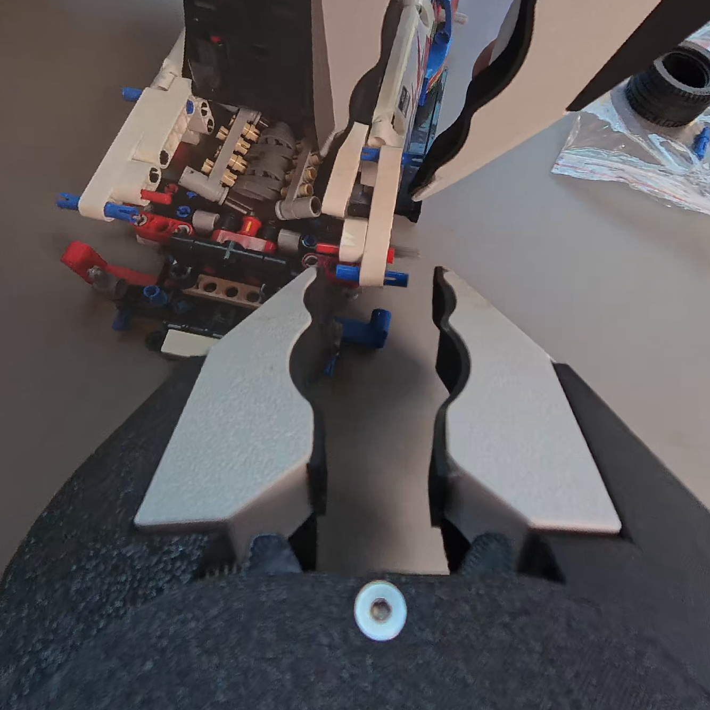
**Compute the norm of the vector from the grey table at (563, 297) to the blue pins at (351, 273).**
The distance is about 0.107 metres.

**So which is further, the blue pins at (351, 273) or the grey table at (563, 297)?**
The grey table is the farther one.

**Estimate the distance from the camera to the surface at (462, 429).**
Its depth is about 0.078 metres.

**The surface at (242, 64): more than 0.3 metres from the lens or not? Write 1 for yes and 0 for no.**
0

